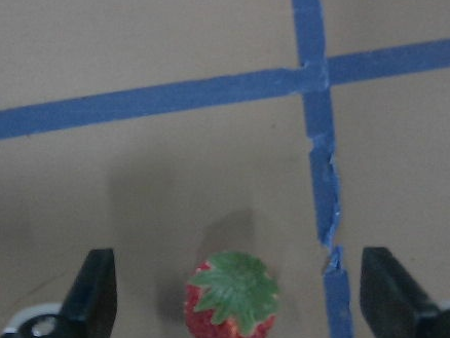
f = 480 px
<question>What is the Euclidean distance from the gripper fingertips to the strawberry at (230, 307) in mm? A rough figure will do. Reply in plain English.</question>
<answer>The fingertips are 13mm from the strawberry at (230, 307).</answer>
